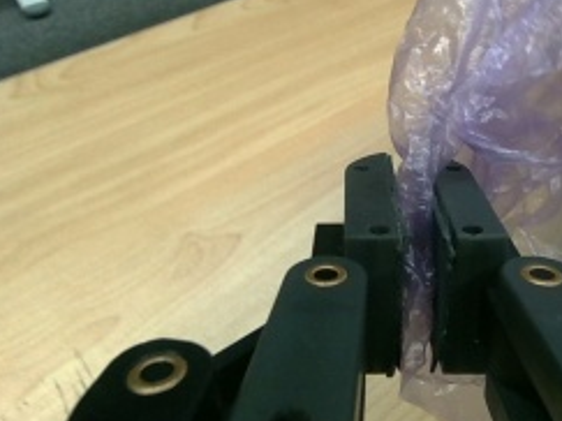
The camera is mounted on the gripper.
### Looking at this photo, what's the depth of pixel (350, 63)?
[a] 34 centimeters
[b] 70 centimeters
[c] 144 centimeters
[a] 34 centimeters

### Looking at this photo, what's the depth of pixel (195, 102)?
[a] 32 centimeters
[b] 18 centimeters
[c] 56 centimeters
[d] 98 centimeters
[a] 32 centimeters

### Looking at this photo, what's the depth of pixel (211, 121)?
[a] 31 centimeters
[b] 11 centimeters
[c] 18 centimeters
[a] 31 centimeters

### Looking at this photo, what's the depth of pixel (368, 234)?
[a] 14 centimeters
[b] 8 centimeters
[b] 8 centimeters

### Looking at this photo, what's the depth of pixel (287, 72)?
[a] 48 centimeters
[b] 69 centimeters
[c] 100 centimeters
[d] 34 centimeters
[d] 34 centimeters

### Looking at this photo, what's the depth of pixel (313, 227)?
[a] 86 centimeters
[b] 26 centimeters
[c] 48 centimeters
[b] 26 centimeters

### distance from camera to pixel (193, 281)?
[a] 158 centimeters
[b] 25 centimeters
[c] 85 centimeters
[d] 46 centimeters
[b] 25 centimeters

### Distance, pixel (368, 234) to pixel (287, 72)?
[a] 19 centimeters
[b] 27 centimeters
[b] 27 centimeters

